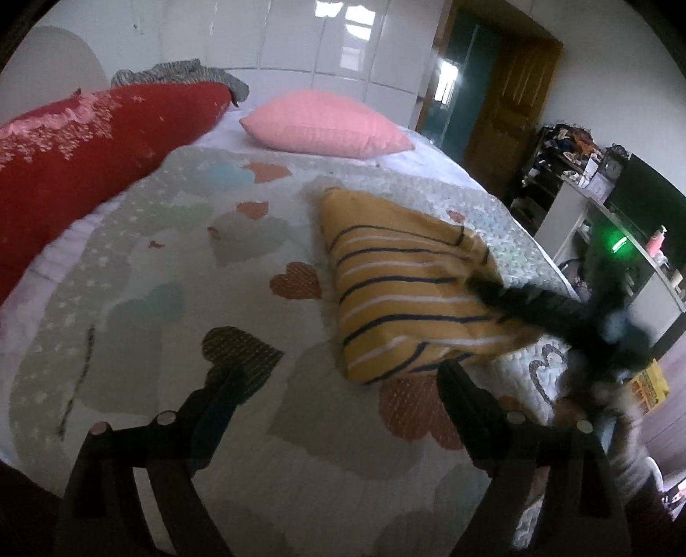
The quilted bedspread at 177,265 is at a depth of 27 centimeters.
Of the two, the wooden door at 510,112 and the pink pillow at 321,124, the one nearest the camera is the pink pillow.
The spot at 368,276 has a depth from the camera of 24 centimeters.
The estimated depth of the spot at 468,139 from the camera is 282 centimeters.
